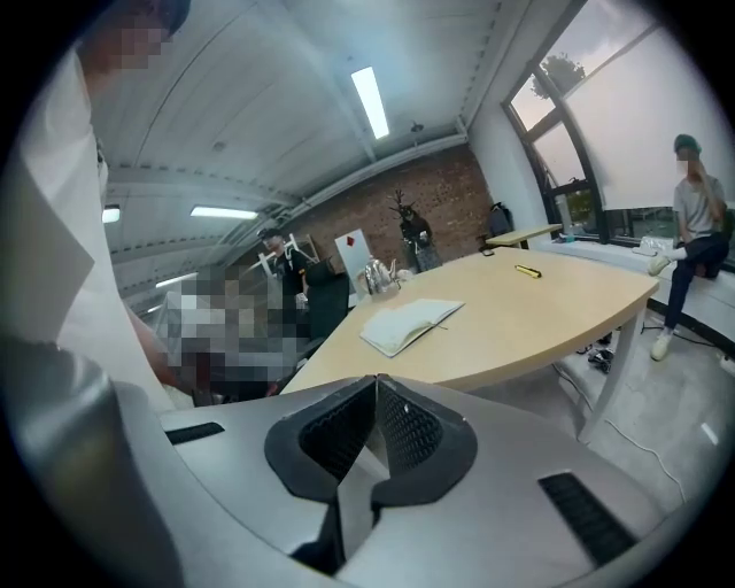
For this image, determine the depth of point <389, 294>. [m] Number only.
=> 0.862
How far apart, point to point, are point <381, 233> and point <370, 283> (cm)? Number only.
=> 285.0
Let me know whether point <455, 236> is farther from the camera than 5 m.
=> no
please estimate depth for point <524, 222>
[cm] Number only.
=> 215.7
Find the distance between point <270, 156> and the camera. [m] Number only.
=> 1.926
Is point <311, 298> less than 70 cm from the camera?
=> no
